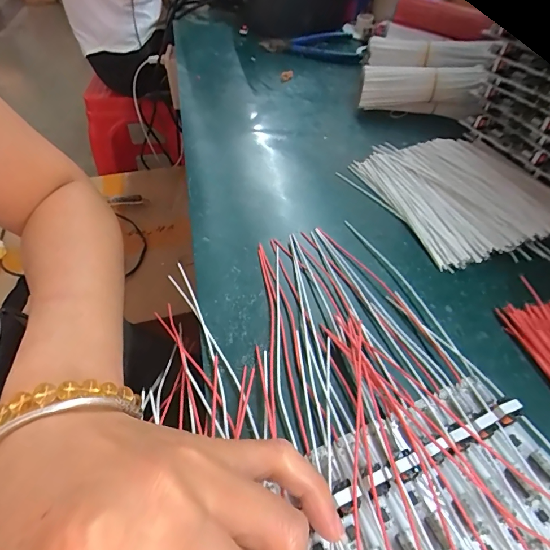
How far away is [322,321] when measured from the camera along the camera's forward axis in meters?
0.219

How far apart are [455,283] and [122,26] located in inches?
51.75

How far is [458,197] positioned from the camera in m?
0.292

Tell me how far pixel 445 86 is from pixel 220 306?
312mm

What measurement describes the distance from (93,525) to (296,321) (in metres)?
0.144

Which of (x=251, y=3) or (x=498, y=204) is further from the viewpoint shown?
(x=251, y=3)

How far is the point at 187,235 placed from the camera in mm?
737

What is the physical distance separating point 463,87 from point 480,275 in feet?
0.688

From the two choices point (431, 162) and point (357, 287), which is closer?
point (357, 287)

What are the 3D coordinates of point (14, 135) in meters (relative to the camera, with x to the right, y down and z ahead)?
(-0.187, -0.100, 0.266)

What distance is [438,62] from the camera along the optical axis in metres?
0.352

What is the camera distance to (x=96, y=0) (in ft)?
3.606

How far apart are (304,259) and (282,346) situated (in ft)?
0.232

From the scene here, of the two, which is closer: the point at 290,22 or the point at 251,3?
the point at 290,22

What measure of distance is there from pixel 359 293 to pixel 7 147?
10.45 inches

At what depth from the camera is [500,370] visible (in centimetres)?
20.4

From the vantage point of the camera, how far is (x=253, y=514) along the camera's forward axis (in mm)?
116

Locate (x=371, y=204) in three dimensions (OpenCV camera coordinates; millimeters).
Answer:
(82, -59, 313)

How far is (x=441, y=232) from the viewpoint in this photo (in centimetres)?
27.1

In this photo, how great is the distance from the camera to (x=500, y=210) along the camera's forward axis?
0.902ft

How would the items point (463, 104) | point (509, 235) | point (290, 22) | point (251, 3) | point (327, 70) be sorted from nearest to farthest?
point (509, 235)
point (463, 104)
point (327, 70)
point (290, 22)
point (251, 3)

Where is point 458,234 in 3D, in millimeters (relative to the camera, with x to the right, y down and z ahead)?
(133, -30, 268)

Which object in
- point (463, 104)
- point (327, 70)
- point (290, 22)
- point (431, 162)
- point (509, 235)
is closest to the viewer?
point (509, 235)
